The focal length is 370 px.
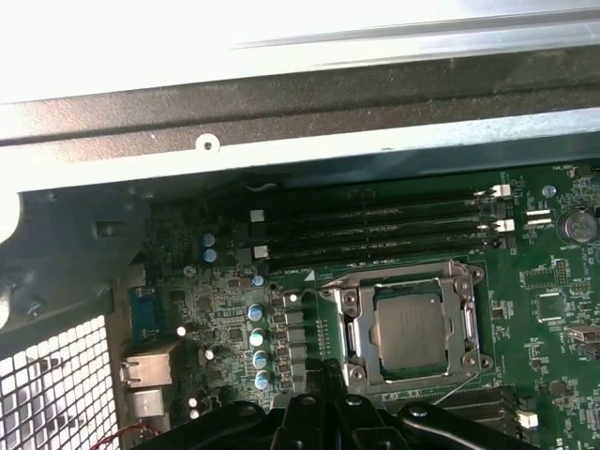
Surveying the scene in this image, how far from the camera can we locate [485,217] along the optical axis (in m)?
0.224

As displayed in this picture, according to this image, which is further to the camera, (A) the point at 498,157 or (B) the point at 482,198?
(B) the point at 482,198

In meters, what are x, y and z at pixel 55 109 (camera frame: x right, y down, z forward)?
(-0.051, -0.025, 0.076)

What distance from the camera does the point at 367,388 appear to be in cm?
22.4

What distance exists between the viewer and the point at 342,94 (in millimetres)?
77

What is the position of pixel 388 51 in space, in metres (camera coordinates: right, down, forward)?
(0.059, -0.120, 0.247)

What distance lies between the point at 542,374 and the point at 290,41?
27.0 centimetres

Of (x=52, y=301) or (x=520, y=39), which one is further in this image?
(x=520, y=39)

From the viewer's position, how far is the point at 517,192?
9.10 inches

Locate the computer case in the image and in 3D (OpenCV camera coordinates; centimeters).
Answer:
(282, 123), at (-0.4, -2.3, 7.8)

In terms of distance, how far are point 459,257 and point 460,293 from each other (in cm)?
2.3

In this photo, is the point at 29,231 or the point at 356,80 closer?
the point at 356,80

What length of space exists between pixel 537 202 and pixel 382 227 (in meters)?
0.101

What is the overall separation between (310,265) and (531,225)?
0.463 feet

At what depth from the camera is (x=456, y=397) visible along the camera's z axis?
227mm

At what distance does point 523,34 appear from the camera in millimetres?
248

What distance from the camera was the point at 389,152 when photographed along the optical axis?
8.1 centimetres

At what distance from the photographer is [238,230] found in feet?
0.742
